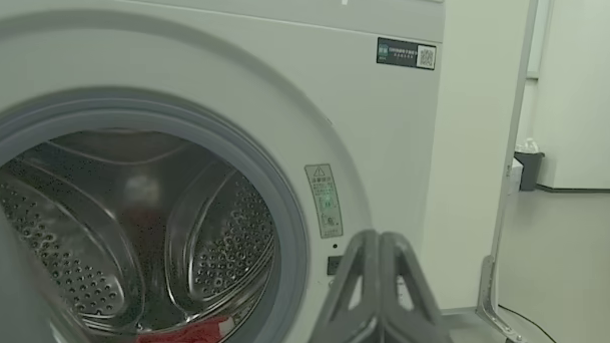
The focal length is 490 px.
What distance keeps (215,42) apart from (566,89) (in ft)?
9.780

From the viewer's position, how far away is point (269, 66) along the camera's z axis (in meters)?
0.408

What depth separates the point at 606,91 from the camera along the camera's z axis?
2877 millimetres

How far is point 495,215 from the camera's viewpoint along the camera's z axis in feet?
3.976

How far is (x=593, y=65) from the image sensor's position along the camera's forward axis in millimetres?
2811

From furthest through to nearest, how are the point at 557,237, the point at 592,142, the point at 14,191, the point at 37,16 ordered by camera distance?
the point at 592,142, the point at 557,237, the point at 14,191, the point at 37,16

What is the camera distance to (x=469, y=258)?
1.226m

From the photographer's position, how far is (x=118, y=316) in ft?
2.662

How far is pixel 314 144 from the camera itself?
0.457m

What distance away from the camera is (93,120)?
0.411 m

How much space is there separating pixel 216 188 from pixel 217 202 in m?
0.031

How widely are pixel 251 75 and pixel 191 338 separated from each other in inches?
12.64

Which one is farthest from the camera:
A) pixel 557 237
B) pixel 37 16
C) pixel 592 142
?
pixel 592 142

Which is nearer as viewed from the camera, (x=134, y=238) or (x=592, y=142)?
(x=134, y=238)

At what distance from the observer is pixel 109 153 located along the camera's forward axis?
751 millimetres

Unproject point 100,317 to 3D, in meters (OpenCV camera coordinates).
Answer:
(-0.310, 0.224, 0.800)

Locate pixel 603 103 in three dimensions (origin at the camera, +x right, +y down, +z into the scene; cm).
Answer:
(190.7, -42.8, 290.2)

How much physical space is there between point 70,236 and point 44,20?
0.480 m

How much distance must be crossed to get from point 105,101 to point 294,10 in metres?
0.166

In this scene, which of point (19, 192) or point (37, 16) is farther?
point (19, 192)

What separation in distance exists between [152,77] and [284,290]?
0.743 ft

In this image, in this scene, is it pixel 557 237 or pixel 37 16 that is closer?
pixel 37 16

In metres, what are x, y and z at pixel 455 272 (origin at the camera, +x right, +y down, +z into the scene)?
(0.386, 0.261, 1.227)
